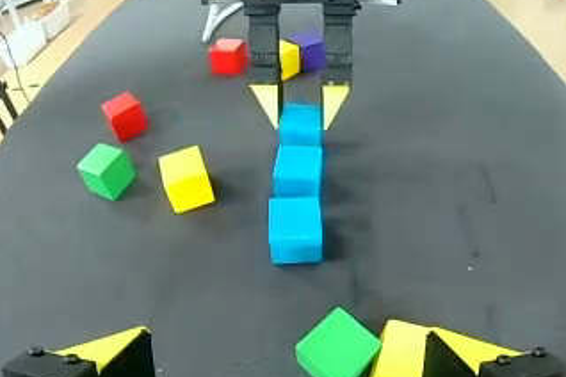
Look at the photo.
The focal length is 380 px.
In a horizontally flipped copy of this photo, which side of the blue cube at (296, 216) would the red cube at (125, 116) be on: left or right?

right

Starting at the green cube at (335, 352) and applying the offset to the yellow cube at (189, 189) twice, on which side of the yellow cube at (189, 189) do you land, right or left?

left

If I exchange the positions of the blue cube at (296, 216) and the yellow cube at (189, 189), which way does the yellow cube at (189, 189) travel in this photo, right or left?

right

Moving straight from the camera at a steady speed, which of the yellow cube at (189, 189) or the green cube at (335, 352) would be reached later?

the yellow cube

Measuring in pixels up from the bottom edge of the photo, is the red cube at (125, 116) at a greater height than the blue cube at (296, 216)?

yes

